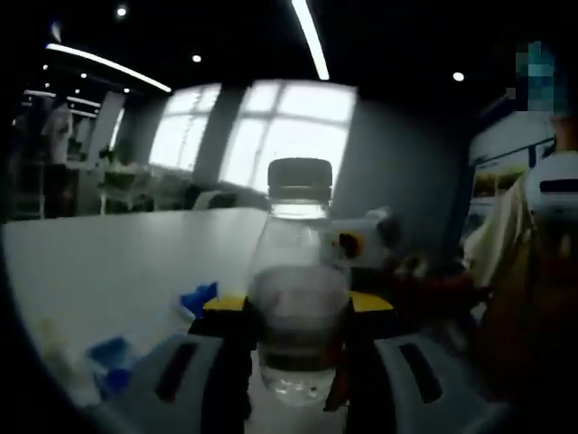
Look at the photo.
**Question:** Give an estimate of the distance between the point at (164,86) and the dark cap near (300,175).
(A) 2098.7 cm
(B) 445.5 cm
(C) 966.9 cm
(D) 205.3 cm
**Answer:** B

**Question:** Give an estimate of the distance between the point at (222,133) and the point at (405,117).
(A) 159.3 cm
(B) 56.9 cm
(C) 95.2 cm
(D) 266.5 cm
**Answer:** D

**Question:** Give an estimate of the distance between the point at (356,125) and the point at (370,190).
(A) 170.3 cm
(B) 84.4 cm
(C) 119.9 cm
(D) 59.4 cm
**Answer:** B

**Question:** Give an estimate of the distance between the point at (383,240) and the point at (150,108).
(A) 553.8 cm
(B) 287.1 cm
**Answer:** A

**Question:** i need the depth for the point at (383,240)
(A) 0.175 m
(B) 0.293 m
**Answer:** A

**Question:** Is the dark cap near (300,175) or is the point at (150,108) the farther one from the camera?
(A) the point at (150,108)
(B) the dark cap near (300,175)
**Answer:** A

